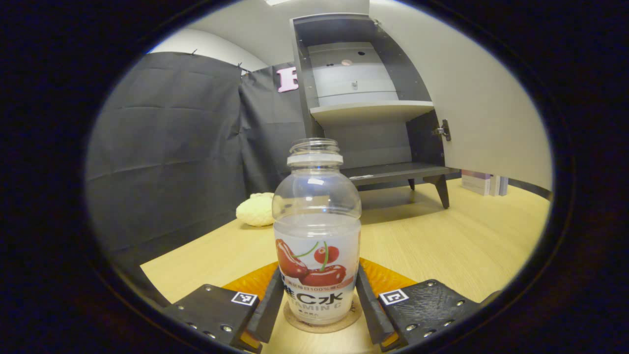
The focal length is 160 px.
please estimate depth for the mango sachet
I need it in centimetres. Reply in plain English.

I don't see a mango sachet.

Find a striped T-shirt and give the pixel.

I can't tell, because I don't see any striped T-shirt.

